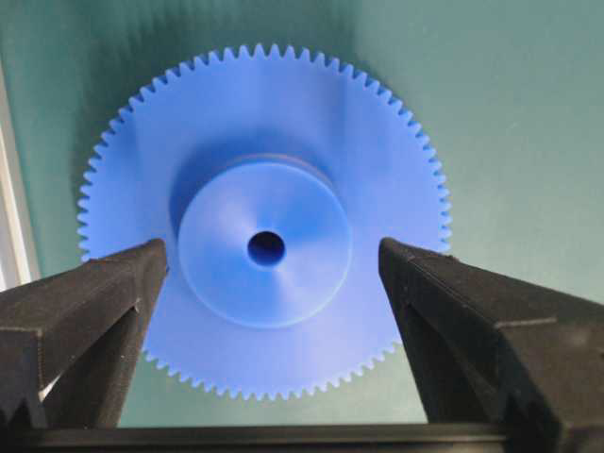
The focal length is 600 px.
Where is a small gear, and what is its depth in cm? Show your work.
Pixel: (264, 222)
Opposite edges: (171, 68), (364, 365)
Span in pixels = √((364 - 171)² + (365 - 68)²) = 354 px
Actual span ≈ 12.2 cm
Depth = focal length · actual span / span in pixels = 600 · 12.2 / 354 = 20.7 cm
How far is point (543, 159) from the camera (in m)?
0.210
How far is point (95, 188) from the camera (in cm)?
19.5
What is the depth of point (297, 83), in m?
0.187
